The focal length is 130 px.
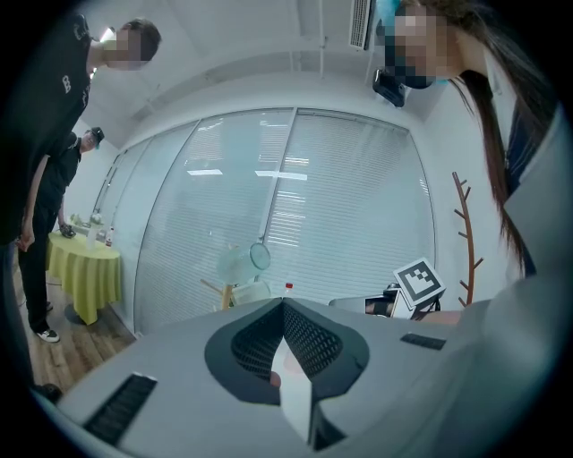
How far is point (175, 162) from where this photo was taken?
1.016 metres

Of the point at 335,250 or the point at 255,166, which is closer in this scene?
the point at 335,250

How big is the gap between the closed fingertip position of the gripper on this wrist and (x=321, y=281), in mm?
616

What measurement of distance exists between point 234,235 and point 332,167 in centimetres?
74.7

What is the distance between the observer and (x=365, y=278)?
24.82 inches

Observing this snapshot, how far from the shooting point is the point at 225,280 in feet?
0.856

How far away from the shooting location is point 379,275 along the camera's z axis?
0.623 meters

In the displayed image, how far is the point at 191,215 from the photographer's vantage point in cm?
83.4

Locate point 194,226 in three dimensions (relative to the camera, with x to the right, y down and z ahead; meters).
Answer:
(-0.617, -0.009, 0.808)

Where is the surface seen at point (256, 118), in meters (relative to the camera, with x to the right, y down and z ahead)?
(-0.276, -1.007, 1.027)

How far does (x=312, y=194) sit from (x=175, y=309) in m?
1.185

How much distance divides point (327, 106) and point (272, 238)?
1.250 meters

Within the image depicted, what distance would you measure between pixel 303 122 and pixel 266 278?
1.196 metres

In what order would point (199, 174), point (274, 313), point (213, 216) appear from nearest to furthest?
point (274, 313)
point (213, 216)
point (199, 174)

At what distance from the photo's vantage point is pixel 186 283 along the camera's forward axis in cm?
72.0

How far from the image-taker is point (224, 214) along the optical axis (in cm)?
80.3

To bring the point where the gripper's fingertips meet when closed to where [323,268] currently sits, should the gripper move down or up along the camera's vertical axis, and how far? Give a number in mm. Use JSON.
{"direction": "down", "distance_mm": 159}

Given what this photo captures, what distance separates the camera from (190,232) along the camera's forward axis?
2.632 feet

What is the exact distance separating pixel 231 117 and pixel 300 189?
3.702 feet

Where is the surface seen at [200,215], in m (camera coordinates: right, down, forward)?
(-0.578, -0.088, 0.824)

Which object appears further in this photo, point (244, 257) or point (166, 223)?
point (166, 223)

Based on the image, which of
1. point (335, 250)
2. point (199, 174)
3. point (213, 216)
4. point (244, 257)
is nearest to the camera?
point (244, 257)

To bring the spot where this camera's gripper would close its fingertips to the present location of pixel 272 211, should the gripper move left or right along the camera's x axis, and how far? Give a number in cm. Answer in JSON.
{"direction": "left", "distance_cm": 9.0}

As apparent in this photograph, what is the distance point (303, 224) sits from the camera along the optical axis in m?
0.743

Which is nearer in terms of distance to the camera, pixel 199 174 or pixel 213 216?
pixel 213 216

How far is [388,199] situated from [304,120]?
909mm

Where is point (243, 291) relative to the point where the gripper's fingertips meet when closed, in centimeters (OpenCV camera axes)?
(-11.6, 10.7, 20.6)
